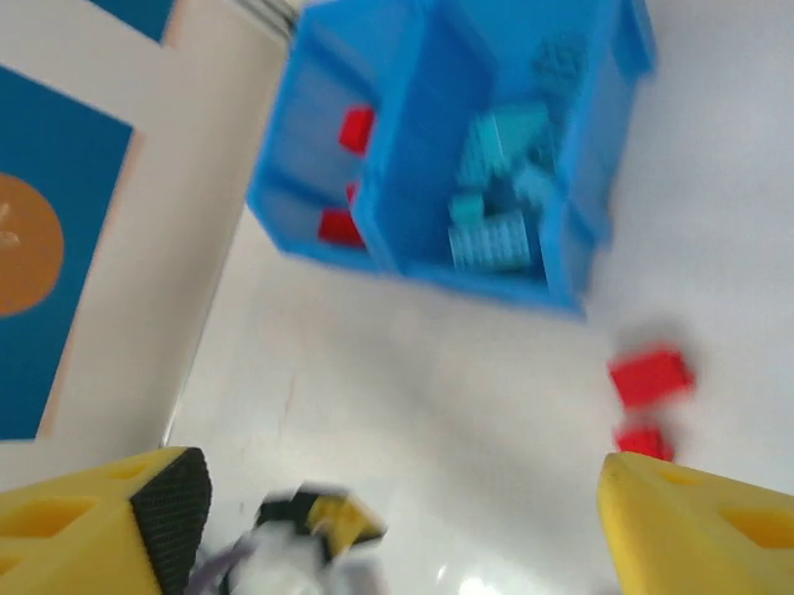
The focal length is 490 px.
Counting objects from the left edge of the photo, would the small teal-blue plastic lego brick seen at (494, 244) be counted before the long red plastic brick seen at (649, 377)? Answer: Yes.
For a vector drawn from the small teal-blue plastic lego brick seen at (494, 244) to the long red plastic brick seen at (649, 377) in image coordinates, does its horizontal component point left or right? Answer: Right.
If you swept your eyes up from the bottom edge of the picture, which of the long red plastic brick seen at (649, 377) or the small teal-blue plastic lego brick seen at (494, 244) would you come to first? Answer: The long red plastic brick.
